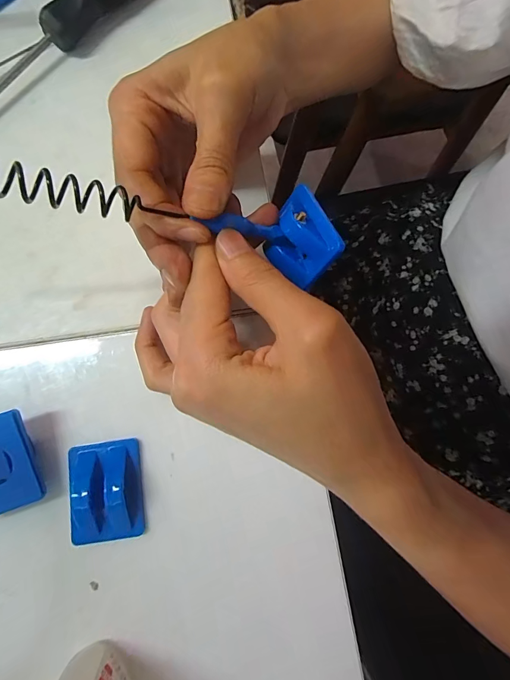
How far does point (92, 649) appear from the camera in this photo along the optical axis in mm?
170

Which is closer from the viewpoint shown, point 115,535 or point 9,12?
point 115,535

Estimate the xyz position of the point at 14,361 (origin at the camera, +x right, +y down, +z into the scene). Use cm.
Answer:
(-12.9, 1.0, 18.7)

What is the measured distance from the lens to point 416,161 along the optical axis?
100.3cm

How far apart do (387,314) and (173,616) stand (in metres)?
0.32

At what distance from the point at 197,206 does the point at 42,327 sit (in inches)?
4.56

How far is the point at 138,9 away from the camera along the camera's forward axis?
22.5 centimetres

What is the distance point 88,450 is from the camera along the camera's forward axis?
183mm

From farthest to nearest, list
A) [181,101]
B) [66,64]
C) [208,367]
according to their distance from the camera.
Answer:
[66,64], [181,101], [208,367]

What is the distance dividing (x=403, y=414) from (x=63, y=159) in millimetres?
389

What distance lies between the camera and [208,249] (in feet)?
0.47

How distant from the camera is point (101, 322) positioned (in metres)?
0.19

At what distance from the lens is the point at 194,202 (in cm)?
13.7

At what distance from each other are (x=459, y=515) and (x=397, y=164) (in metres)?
1.07

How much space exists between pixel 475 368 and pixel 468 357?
0.44 inches

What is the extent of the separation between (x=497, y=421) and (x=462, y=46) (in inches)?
11.62

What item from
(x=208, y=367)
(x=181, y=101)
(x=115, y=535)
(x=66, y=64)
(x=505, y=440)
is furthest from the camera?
(x=505, y=440)

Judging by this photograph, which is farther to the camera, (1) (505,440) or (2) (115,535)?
(1) (505,440)

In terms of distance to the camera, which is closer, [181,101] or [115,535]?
[181,101]

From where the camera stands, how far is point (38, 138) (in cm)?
20.5

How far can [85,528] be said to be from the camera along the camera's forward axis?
17.7 centimetres

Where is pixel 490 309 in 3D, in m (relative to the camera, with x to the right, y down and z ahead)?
(0.175, -0.025, 0.291)

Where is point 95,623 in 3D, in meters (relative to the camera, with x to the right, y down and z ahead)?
(-0.075, 0.129, 0.177)
